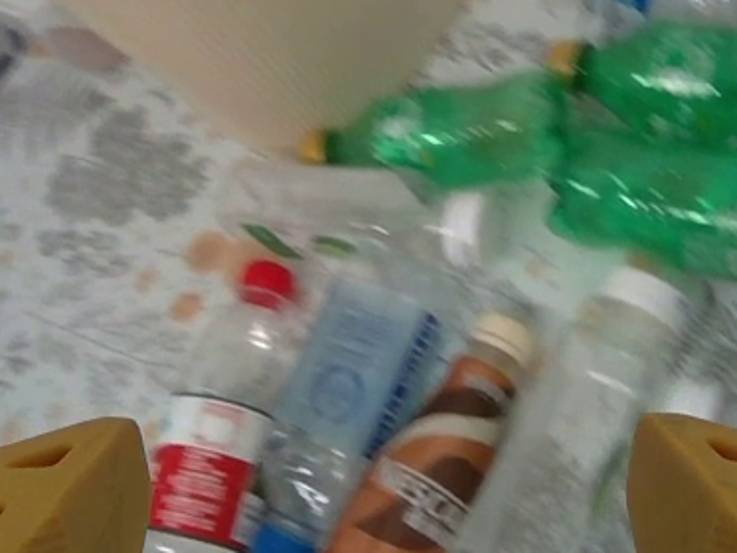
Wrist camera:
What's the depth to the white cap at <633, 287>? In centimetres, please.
I'd say 34.9 centimetres.

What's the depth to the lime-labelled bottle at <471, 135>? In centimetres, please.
I'd say 42.4 centimetres.

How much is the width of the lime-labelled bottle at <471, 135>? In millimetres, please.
Looks like 58 millimetres.

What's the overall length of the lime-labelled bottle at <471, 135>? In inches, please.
I'd guess 6.1 inches.

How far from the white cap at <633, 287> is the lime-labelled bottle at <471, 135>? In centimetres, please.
Straight line: 12.2 centimetres.

